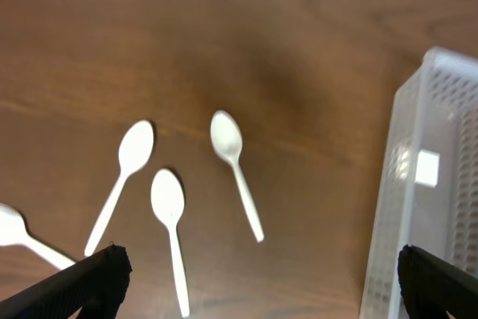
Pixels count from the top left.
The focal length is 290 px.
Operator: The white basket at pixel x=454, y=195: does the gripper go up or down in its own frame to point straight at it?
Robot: down
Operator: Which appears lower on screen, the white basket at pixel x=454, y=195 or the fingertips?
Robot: the fingertips
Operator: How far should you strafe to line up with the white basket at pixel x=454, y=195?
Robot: 26.8 cm right
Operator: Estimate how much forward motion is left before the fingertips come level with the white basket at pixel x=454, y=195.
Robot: roughly 26.4 cm
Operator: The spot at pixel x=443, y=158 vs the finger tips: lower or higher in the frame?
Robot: higher
